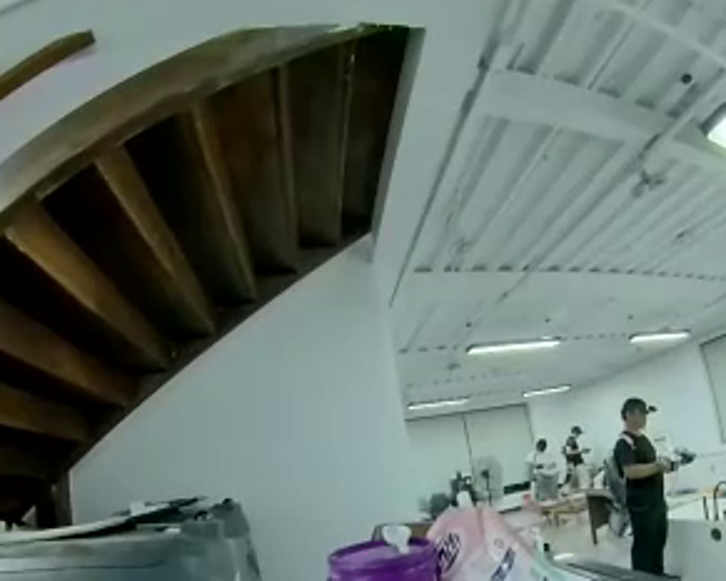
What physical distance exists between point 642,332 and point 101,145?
18.842 ft

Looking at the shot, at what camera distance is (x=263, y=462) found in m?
1.65

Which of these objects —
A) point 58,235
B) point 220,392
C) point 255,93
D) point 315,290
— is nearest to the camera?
point 58,235

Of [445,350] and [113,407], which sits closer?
[113,407]

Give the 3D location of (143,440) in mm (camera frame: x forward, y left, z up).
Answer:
(1615, 1103, -676)

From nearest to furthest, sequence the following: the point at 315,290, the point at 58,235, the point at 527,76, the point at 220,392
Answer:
the point at 58,235 → the point at 527,76 → the point at 220,392 → the point at 315,290

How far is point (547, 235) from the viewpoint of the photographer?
2652 millimetres

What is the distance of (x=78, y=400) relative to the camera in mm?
1458

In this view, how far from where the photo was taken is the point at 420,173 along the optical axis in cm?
172.5

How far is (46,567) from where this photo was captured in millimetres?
386

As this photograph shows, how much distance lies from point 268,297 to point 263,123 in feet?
3.22

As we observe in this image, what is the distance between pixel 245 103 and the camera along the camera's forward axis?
3.800ft

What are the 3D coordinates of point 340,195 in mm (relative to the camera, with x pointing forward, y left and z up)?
(1825, 105, 446)

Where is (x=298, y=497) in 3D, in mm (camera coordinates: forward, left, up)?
(1596, 328, -973)

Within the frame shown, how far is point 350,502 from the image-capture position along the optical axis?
1.63 metres

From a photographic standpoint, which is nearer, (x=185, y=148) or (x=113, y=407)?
(x=185, y=148)

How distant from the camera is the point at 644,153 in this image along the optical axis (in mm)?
1639

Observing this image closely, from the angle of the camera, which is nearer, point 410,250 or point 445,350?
point 410,250

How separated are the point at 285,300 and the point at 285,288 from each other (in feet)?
0.22

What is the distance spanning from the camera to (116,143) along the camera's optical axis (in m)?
0.85

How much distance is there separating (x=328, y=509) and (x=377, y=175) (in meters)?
1.69

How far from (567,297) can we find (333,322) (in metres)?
2.67

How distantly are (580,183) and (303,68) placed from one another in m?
1.76
